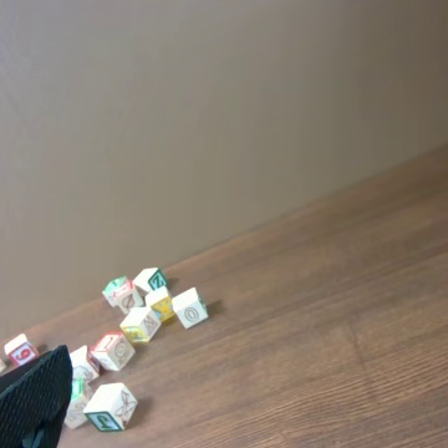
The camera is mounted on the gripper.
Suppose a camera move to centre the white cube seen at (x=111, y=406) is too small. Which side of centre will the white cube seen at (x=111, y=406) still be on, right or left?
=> left
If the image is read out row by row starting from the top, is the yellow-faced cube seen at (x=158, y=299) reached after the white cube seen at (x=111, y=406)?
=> no
